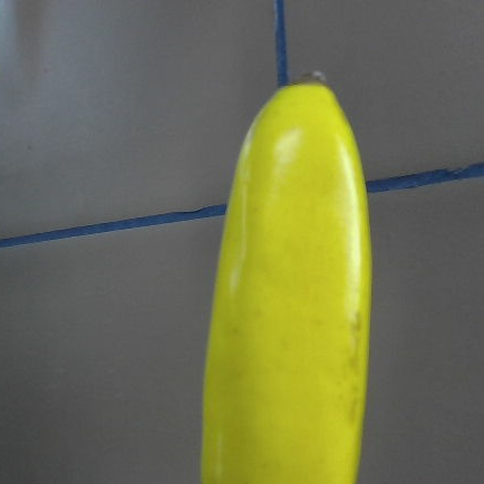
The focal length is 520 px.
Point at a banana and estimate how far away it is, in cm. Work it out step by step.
Pixel: (288, 346)
Edges: (213, 305), (369, 312)
Size in the image = √((369 − 213)² + (312 − 305)²) = 156 px
True size ≈ 3.8 cm
Distance = focal length × true size ÷ size in the image = 520 × 3.8 ÷ 156 = 12.7 cm
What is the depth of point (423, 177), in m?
0.376
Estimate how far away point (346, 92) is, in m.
0.413
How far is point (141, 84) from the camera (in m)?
0.527
